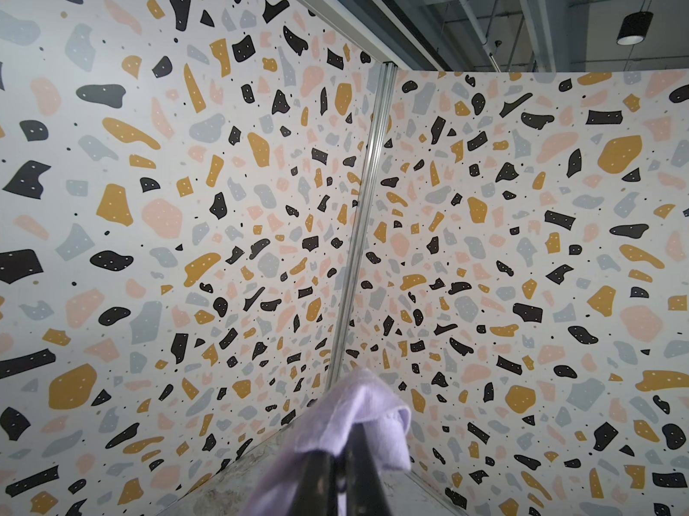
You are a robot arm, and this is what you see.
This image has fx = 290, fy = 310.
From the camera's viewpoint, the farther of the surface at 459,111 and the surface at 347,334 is the surface at 347,334.
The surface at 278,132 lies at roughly 22.6 inches from the camera.
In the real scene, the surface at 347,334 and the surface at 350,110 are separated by 23.5 inches, point to point.
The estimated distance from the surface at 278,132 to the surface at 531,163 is 20.6 inches.
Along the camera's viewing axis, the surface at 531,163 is 24.3 inches out.
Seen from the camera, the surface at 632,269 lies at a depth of 21.0 inches.
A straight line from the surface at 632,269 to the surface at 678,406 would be 9.2 inches long.
